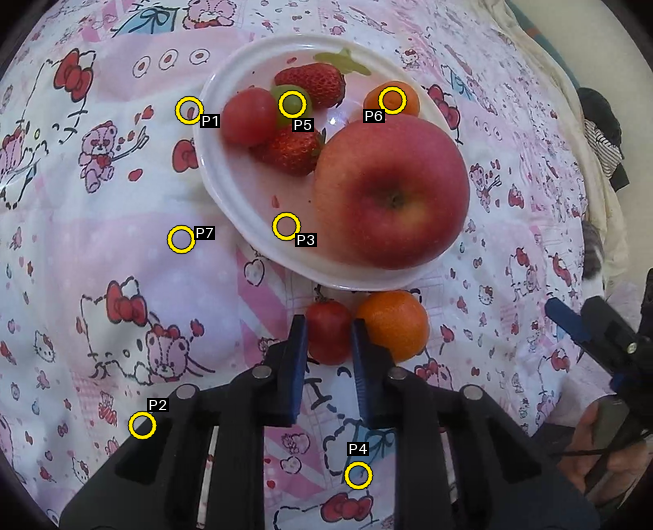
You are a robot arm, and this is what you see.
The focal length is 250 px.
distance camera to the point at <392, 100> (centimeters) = 15
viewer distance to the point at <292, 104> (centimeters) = 13
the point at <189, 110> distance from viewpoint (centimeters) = 11
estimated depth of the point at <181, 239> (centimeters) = 10
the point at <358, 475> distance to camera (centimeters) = 11
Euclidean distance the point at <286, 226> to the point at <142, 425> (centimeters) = 11
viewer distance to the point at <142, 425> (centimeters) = 5
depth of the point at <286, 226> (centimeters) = 13
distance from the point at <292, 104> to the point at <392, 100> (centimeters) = 7
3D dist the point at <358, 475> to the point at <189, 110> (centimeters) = 24
